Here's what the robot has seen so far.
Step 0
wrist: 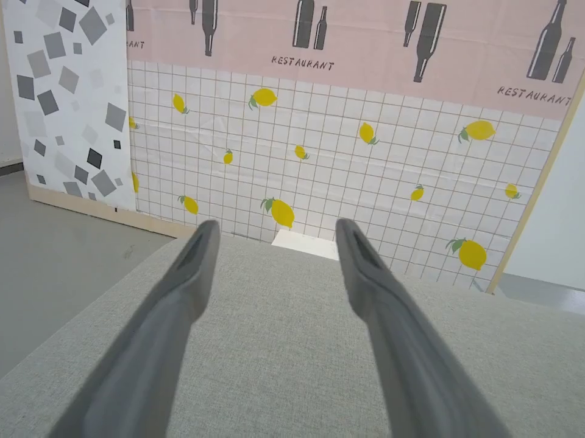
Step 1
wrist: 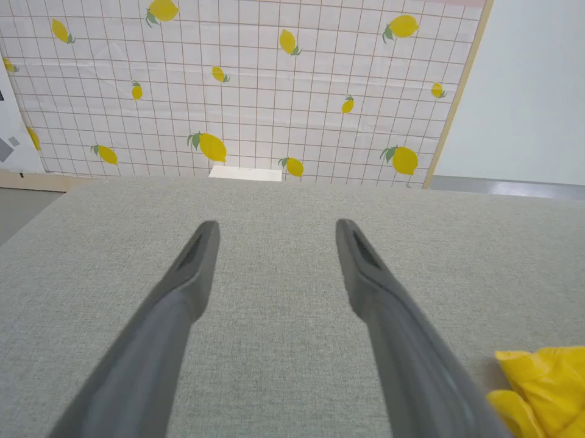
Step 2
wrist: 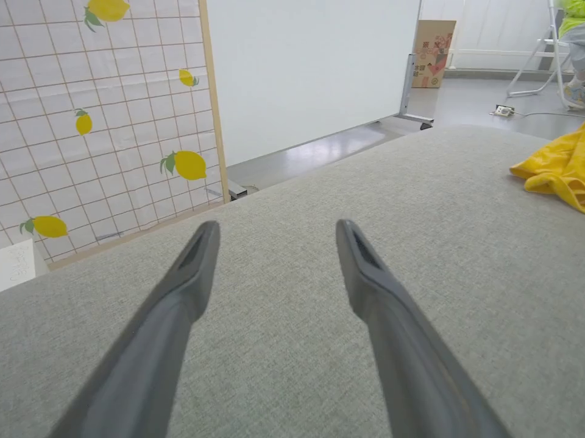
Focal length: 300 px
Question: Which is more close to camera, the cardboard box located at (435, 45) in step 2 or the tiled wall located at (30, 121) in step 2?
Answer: The tiled wall

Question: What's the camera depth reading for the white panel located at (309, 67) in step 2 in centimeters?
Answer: About 103.9cm

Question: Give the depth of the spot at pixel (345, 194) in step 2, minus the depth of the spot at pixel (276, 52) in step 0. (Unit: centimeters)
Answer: -47.5cm

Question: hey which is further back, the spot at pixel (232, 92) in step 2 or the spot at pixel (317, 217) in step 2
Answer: The spot at pixel (232, 92) in step 2

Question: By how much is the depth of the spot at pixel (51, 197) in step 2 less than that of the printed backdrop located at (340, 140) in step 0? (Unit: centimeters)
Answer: 28.7cm

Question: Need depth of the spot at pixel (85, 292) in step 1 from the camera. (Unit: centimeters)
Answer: About 22.4cm

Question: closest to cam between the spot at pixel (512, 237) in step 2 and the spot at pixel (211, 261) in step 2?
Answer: The spot at pixel (211, 261) in step 2

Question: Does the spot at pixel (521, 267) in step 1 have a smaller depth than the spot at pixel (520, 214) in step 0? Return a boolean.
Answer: True

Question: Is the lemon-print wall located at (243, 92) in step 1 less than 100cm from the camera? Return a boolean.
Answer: True

